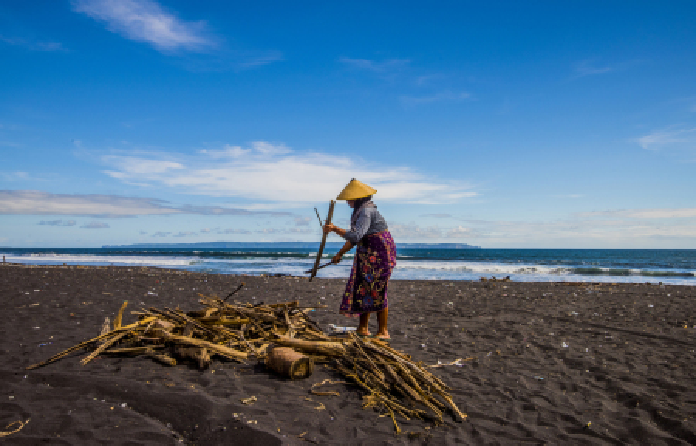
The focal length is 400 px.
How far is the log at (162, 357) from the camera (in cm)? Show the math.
Opposite edges: (145, 350), (176, 364)
True size ≈ 32.2 cm
Size in the image = √((176 - 145)² + (364 - 350)²) = 34 px
Depth = focal length × true size / size in the image = 400 × 32.2 / 34 = 378.8 cm
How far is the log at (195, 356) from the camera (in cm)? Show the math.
Opposite edges: (175, 347), (208, 366)
True size ≈ 36.5 cm
Size in the image = √((208 - 175)² + (366 - 347)²) = 38 px
Depth = focal length × true size / size in the image = 400 × 36.5 / 38 = 384.2 cm
